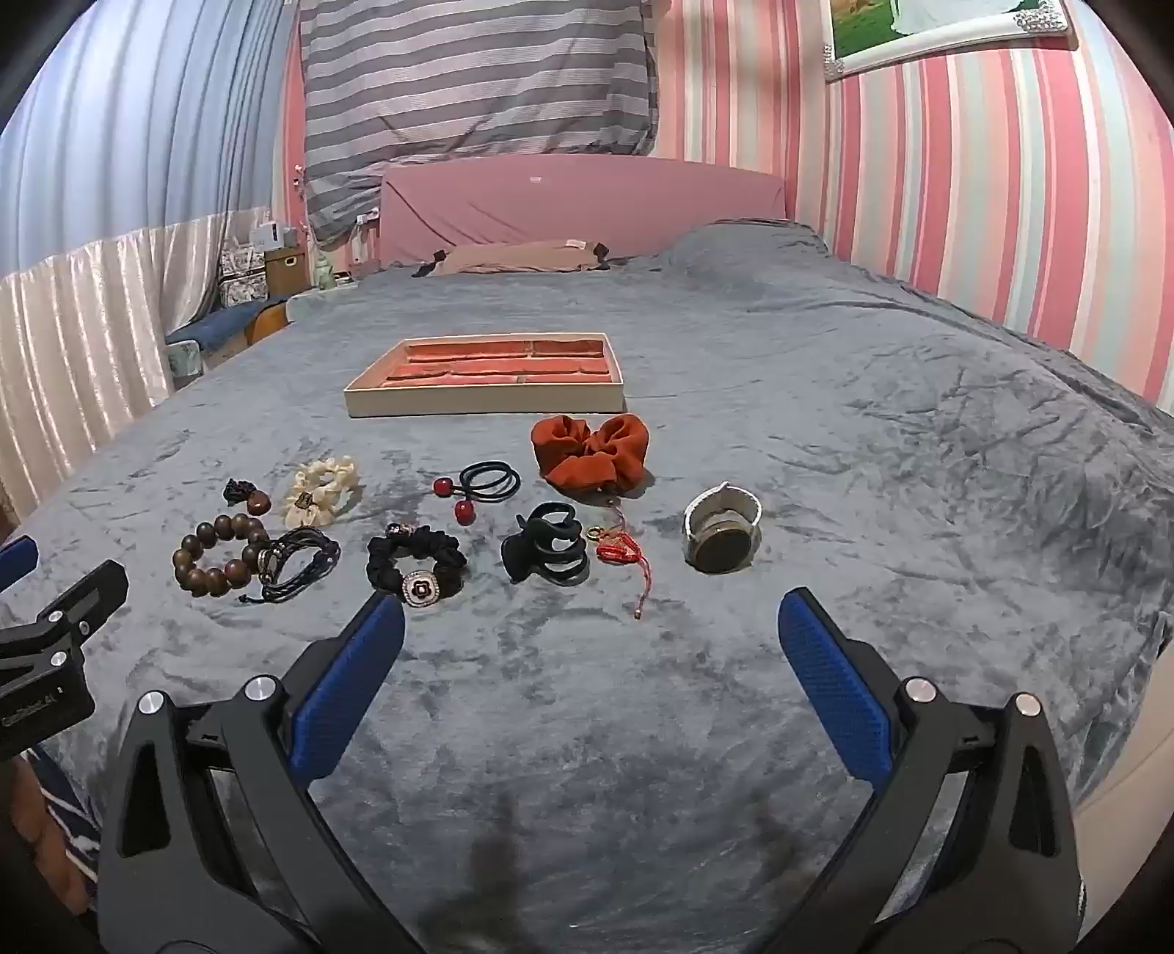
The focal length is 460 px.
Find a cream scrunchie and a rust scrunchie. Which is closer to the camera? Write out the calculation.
Cream scrunchie: at (312, 501), depth ≈ 32.4 cm
Rust scrunchie: at (577, 459), depth ≈ 37.4 cm
Compare the depths: 32.4 < 37.4
Closer to the camera: cream scrunchie
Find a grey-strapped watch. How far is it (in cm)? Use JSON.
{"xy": [719, 528], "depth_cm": 29.8}
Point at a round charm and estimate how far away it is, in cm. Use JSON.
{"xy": [422, 591], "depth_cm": 25.9}
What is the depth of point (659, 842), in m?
0.143
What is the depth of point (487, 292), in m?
1.202
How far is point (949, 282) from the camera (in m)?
0.951
